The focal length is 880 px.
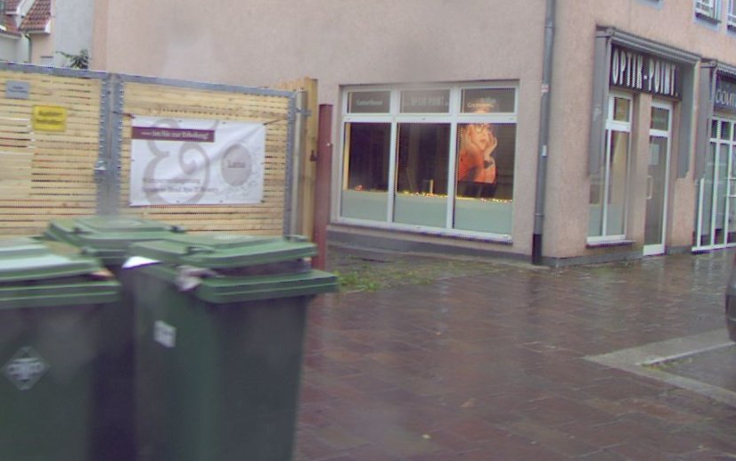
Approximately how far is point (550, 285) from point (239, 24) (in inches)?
260

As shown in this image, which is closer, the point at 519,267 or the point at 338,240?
the point at 519,267

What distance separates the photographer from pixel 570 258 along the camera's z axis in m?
12.0

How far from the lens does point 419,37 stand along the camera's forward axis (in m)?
12.5

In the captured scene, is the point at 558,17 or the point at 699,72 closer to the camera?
the point at 558,17

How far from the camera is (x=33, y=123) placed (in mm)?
6631

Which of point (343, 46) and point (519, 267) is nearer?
point (519, 267)

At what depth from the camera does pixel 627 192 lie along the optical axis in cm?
1342

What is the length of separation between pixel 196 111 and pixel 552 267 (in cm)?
522

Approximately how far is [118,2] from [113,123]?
1036cm

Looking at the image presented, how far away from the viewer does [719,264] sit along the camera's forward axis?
647cm

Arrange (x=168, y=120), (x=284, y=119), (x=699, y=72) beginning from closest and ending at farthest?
(x=168, y=120) < (x=284, y=119) < (x=699, y=72)

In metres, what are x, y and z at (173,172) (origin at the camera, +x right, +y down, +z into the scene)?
(-1.74, -0.50, 7.68)

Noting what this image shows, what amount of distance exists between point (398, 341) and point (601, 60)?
14.9ft

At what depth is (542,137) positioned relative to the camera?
1150 centimetres

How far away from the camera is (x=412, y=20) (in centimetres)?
1258

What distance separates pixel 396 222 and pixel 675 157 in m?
4.69

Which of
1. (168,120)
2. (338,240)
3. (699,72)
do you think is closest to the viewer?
(168,120)

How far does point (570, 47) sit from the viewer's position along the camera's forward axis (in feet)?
37.7

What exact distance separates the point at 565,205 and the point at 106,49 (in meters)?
9.75

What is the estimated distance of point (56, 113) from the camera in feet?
22.3

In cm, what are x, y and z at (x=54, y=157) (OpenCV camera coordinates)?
(-255, -57, 686)

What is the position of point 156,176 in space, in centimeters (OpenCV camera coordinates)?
(-187, -45, 756)
